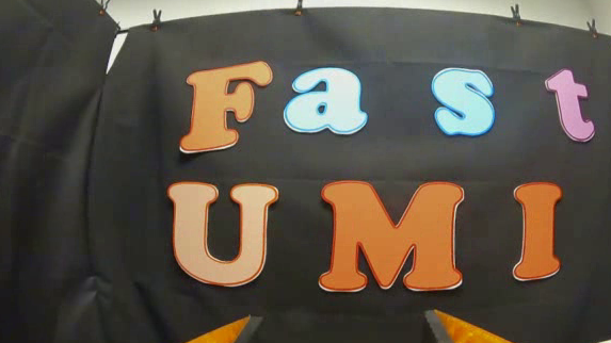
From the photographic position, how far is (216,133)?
0.876 meters

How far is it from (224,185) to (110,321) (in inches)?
21.48

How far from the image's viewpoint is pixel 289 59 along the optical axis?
0.937 metres

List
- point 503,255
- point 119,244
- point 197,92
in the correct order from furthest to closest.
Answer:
point 197,92, point 119,244, point 503,255

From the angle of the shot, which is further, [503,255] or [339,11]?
[339,11]

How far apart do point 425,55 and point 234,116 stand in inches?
22.90

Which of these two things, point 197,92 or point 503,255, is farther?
point 197,92

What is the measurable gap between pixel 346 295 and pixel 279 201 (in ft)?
0.960

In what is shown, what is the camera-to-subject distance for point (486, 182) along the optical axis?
28.99 inches

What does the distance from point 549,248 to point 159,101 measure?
1176mm

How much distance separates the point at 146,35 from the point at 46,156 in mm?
616

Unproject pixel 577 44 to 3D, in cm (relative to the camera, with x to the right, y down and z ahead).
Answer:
(97.9, -52.7, 84.4)

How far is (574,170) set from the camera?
71.0 centimetres

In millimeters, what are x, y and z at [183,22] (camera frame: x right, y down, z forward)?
(-447, -596, 1046)

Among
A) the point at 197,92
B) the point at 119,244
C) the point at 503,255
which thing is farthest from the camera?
the point at 197,92

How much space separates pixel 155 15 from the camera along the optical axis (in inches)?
41.81

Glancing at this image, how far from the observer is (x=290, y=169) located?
2.678 ft

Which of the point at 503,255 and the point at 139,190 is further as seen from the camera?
the point at 139,190

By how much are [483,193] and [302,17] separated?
0.817 meters

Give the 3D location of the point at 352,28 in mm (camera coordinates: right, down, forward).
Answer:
(139, -505, 955)

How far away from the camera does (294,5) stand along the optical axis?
1.075 m

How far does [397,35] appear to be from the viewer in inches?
36.34

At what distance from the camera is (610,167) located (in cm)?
69.1
